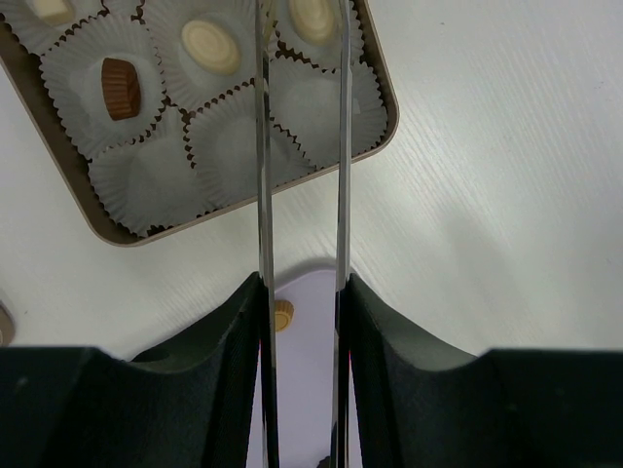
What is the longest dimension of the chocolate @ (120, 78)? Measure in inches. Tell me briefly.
Roughly 1.3 inches at its longest.
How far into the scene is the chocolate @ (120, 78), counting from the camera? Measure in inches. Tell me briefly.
Depth: 8.7 inches.
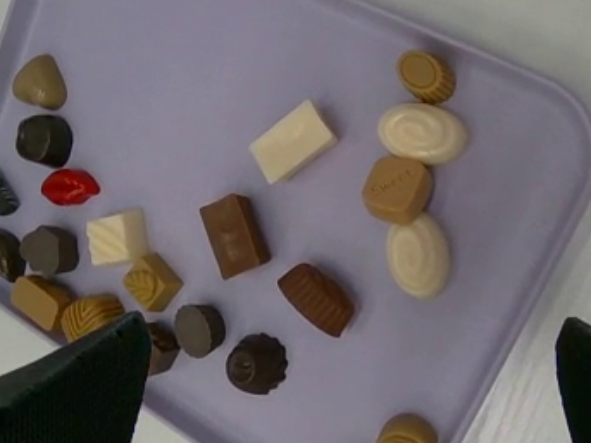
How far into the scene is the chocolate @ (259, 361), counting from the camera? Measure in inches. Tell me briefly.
Depth: 12.2 inches.
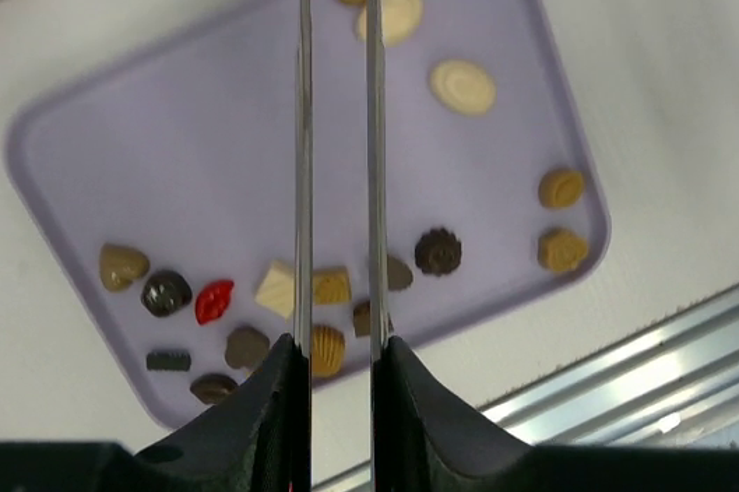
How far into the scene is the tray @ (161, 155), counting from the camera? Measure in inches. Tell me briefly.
Depth: 12.4 inches.
